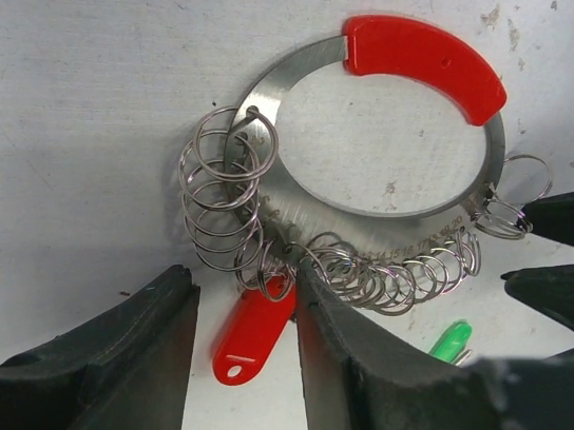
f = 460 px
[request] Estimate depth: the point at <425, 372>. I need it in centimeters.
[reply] 6.5
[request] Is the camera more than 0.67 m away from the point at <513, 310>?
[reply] No.
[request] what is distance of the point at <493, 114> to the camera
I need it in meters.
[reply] 0.182
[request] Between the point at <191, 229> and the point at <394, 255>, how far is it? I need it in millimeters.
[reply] 93
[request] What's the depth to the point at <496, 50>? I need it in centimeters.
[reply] 17.2
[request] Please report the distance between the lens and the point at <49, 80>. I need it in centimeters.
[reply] 10.4
